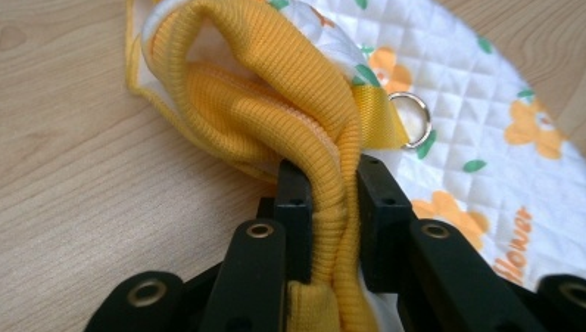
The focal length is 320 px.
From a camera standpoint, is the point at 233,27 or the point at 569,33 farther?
the point at 569,33

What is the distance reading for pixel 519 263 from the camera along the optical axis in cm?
10.4

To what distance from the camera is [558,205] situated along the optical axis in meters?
0.12

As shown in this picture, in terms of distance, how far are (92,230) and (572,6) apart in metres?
0.32

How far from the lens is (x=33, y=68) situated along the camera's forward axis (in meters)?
0.14

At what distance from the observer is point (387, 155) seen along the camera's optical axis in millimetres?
124

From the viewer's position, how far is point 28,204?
11.9 centimetres

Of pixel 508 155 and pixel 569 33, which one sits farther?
pixel 569 33

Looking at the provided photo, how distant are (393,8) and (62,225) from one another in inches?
6.20

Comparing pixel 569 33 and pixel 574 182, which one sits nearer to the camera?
pixel 574 182

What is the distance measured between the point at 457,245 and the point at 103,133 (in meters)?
0.14

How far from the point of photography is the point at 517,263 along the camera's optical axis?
10.4cm

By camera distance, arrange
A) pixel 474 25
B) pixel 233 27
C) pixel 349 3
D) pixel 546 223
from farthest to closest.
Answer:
pixel 474 25, pixel 349 3, pixel 546 223, pixel 233 27

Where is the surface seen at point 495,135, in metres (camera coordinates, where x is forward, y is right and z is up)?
(0.127, 0.082, 0.013)

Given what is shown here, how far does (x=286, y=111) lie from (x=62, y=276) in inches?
3.81

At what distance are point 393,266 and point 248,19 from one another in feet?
0.23

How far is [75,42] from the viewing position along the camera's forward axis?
0.497 ft

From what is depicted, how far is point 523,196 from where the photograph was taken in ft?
0.39

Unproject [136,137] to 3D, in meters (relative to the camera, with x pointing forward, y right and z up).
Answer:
(0.135, -0.066, 0.012)

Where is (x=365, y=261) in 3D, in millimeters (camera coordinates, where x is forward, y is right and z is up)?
(83, 19, -25)

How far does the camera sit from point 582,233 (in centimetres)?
11.2

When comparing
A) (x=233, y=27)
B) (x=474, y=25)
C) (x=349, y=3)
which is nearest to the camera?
(x=233, y=27)
